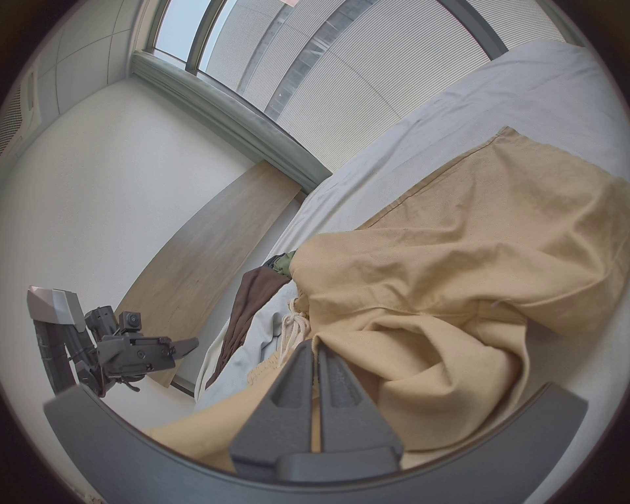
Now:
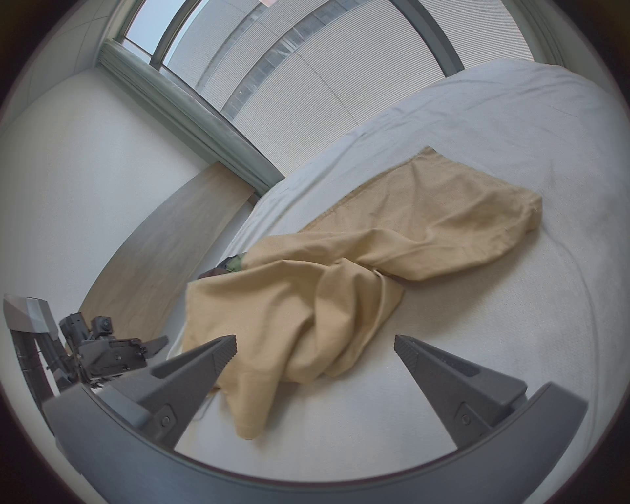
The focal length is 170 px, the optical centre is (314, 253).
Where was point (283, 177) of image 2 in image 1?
[330, 174]
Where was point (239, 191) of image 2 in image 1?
[286, 188]
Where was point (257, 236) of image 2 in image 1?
[306, 234]
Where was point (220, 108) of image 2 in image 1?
[263, 109]
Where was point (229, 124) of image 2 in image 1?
[272, 123]
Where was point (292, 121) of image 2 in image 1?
[337, 115]
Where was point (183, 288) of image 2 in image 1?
[229, 284]
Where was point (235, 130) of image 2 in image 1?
[279, 128]
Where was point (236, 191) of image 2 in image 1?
[283, 189]
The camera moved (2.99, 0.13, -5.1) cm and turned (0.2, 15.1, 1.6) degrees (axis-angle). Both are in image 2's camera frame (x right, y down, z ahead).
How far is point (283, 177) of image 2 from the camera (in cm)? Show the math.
Same point in image 1: (330, 174)
Lens distortion: small
Without the rotation = (330, 174) rotated by (-0.2, -15.1, -1.6) degrees = (283, 174)
Disparity in y = 174 - 177 = -3 px, too small to triangulate
Depth by eye: about 120.2 cm
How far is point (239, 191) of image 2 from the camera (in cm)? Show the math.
Same point in image 1: (286, 188)
Lens distortion: too large to triangulate
Depth by eye: about 118.9 cm
